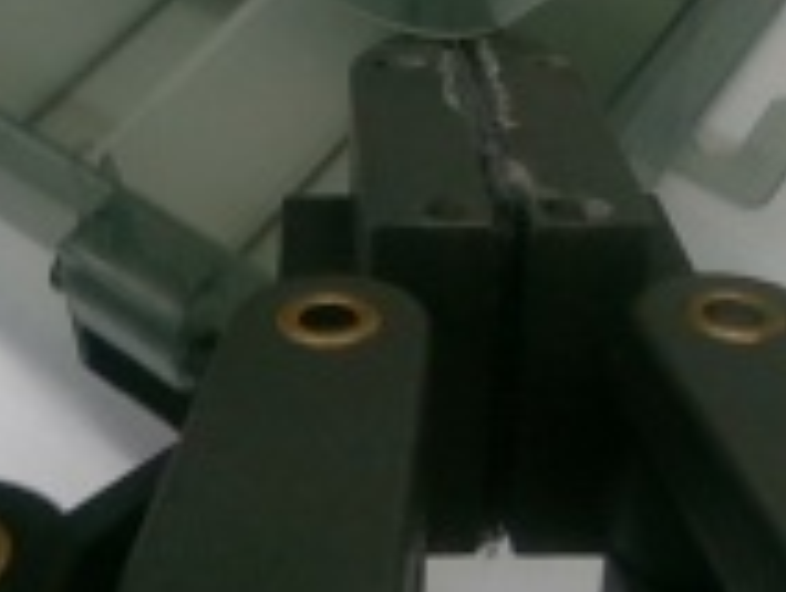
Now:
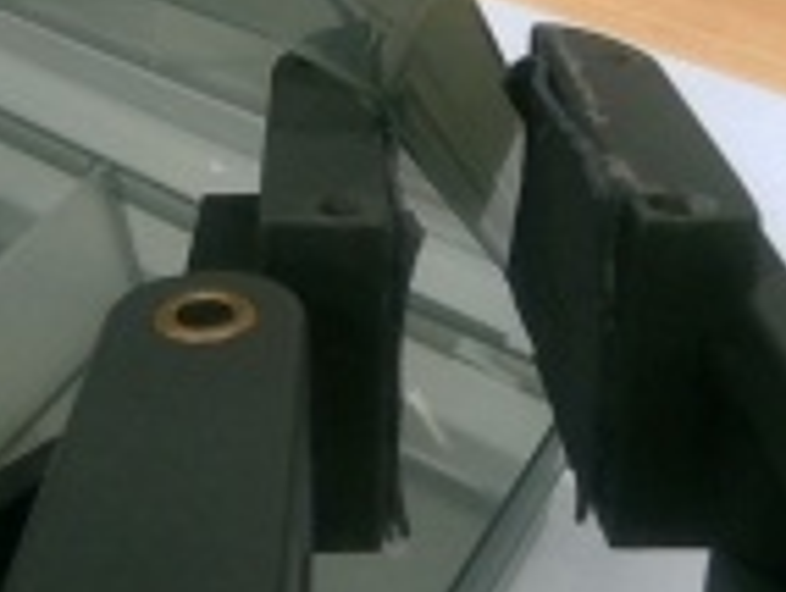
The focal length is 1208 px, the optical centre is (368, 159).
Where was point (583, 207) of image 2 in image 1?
on the gripper
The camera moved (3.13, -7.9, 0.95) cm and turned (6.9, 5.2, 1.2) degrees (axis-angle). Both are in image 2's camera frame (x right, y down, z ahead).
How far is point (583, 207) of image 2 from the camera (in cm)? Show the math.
Same point in image 1: it moves with the camera, so can't triangulate
Depth ≈ 8.6 cm
